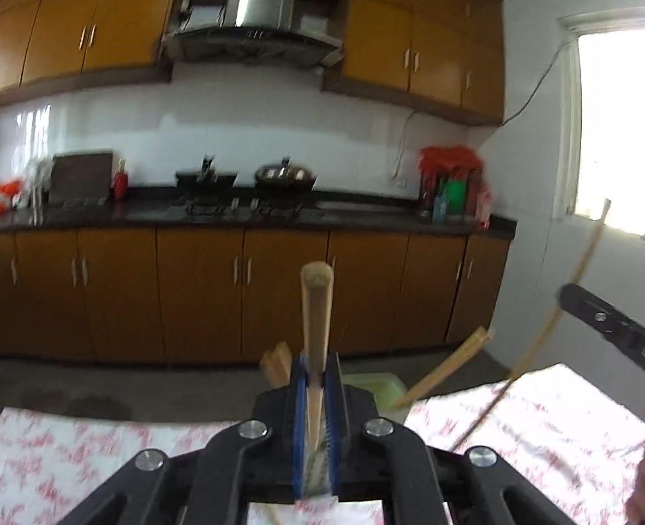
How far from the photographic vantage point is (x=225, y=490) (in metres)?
0.056

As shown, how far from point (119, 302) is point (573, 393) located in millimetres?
1655

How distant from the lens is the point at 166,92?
1.584 meters

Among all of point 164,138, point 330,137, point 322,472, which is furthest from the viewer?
point 330,137

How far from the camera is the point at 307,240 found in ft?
4.826

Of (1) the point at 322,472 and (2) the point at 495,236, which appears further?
(2) the point at 495,236

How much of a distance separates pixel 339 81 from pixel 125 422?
189.8 cm

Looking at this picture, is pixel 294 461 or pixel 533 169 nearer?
pixel 294 461

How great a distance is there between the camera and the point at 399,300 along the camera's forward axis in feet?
5.595

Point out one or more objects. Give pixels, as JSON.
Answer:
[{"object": "floral tablecloth", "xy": [42, 449]}, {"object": "chopstick", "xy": [316, 307]}, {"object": "pale green holder", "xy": [372, 385]}]

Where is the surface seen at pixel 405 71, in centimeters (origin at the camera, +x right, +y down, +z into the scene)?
(45.1, -103.5, 156.4)

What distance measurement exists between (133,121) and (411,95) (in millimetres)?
1569

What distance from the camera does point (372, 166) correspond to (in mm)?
2053

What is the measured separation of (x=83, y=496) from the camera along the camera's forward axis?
0.820 feet

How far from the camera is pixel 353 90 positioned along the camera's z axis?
1.747m

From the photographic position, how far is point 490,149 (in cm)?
196.9

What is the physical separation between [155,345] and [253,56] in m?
1.550

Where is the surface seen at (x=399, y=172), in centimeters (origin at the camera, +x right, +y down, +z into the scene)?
(50.3, -59.1, 211.6)
